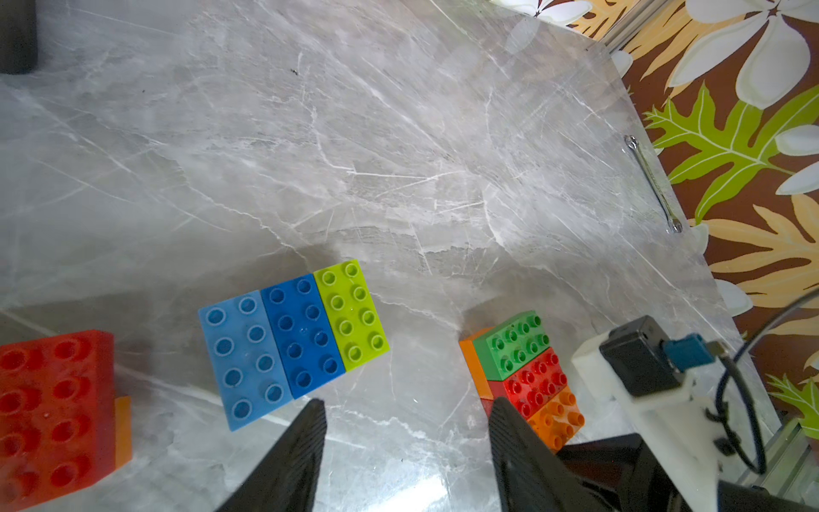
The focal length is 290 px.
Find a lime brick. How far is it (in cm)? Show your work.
Location: (356, 327)
Edges: (330, 322), (374, 306)
Apparent size = sqrt((374 - 330)**2 + (322 - 306)**2) = 47 px
Actual size ~ 3.0 cm
Depth = focal length * actual size / apparent size = 290 * 3.0 / 47 = 18.5 cm
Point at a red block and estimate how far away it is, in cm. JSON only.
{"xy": [535, 382], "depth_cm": 23.0}
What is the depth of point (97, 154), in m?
0.19
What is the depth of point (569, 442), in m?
0.28
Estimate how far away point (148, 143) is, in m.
0.20
